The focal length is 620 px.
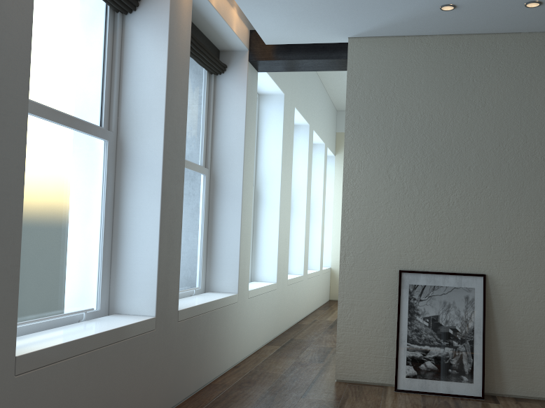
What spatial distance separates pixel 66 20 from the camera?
3528 mm

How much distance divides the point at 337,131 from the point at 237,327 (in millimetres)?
7821

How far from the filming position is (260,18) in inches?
201

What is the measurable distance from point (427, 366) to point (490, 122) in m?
2.08

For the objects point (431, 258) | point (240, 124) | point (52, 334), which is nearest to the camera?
point (52, 334)

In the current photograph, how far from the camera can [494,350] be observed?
506 cm

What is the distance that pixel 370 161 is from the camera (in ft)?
17.6

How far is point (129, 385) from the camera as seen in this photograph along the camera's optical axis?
3575 mm

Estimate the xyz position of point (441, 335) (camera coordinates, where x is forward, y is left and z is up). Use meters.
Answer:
(5.06, -1.39, -1.08)

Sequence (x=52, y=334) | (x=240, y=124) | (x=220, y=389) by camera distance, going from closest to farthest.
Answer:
(x=52, y=334) < (x=220, y=389) < (x=240, y=124)

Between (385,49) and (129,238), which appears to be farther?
(385,49)

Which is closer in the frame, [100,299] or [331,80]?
[100,299]

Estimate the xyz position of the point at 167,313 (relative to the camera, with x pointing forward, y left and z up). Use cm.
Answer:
(411, 70, -73)

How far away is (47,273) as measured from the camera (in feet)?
10.9

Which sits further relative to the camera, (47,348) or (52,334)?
(52,334)

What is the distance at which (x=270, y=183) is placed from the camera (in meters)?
7.67

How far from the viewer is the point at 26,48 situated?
2.55 meters

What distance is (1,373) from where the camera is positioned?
7.97ft

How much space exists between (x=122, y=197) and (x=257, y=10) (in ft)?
6.36

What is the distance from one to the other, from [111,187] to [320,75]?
6.89 meters

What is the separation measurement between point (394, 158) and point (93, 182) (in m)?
2.65

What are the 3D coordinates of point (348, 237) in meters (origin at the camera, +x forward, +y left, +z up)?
(5.37, -0.66, -0.29)

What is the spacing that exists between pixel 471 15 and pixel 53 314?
372 centimetres
